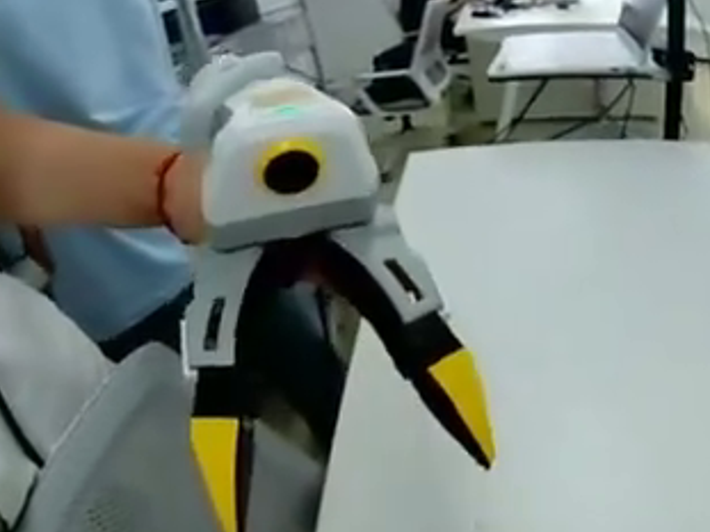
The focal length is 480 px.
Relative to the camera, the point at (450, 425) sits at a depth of 19 centimetres.
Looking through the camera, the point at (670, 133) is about 77 centimetres away.
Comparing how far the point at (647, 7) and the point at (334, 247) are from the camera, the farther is the point at (647, 7).
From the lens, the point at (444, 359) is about 20 centimetres away.
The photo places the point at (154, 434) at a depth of 26 centimetres.
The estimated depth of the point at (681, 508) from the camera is 21 centimetres.
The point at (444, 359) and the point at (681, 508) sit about 19 centimetres from each other.
